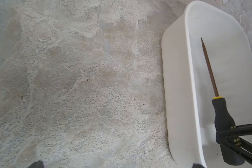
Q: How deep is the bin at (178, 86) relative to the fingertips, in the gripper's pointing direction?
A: It's 132 millimetres.
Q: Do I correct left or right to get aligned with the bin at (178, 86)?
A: That's right.
